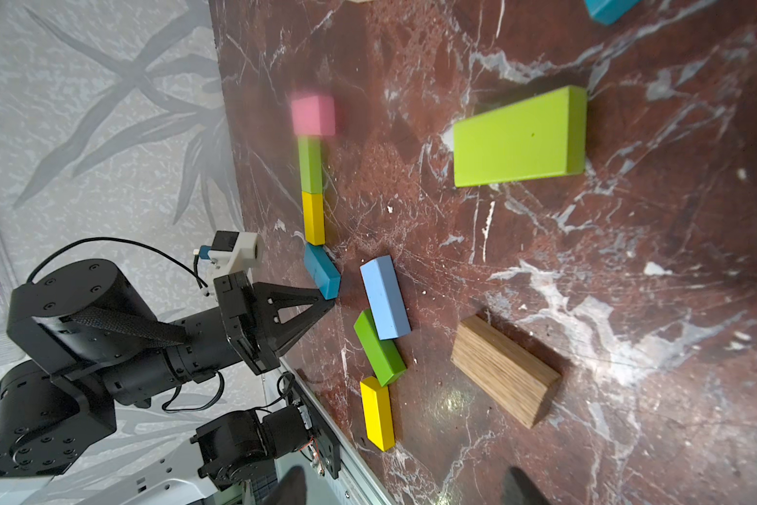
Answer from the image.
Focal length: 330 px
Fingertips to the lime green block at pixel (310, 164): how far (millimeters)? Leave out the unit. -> 294
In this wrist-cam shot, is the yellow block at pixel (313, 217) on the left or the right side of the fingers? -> left
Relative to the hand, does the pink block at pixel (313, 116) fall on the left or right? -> left
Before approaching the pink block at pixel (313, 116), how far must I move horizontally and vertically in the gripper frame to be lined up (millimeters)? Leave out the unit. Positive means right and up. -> -80, 89
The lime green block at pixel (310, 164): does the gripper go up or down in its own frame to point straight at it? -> up
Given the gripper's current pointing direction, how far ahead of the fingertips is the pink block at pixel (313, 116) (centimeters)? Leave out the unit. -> 25.7
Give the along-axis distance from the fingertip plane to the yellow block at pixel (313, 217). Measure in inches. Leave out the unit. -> 10.7
